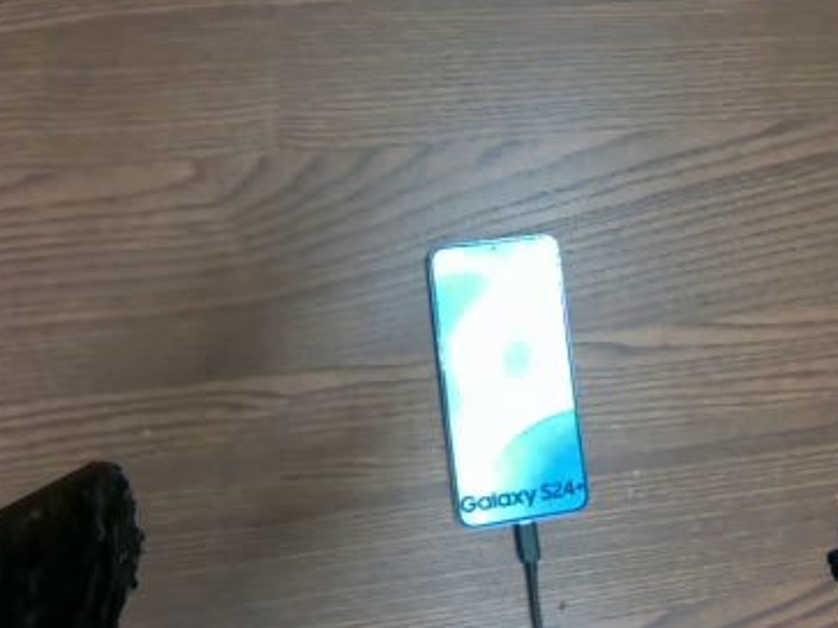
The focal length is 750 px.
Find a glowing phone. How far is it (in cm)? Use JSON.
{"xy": [506, 379], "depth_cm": 42.5}
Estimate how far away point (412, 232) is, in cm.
43.5
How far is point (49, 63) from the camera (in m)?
0.413
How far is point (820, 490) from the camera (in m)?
0.457
